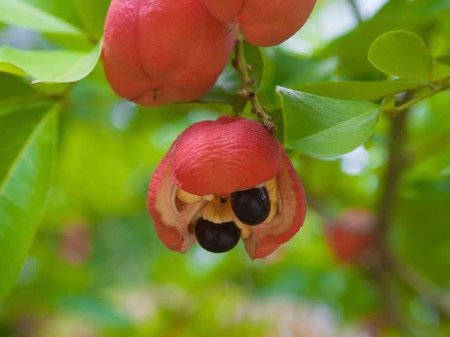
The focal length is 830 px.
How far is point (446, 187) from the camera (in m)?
0.60
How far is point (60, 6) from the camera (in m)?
0.51
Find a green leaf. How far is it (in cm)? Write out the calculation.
Pixel: (359, 88)
Opposite edges: (294, 88), (425, 83)
Apparent size = sqrt((425 - 294)**2 + (88 - 83)**2) = 131 px
True size ~ 6.5 cm
Depth = focal length * true size / apparent size = 830 * 6.5 / 131 = 41.2 cm
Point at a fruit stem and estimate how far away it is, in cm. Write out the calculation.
Pixel: (249, 86)
Opposite edges: (236, 39), (271, 133)
Apparent size = sqrt((271 - 236)**2 + (133 - 39)**2) = 100 px
True size ~ 5.1 cm
Depth = focal length * true size / apparent size = 830 * 5.1 / 100 = 42.3 cm
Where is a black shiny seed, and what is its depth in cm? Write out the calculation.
Pixel: (216, 235)
Opposite edges: (195, 232), (238, 239)
Apparent size = sqrt((238 - 195)**2 + (239 - 232)**2) = 44 px
True size ~ 2.1 cm
Depth = focal length * true size / apparent size = 830 * 2.1 / 44 = 39.6 cm
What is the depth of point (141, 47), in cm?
39.4
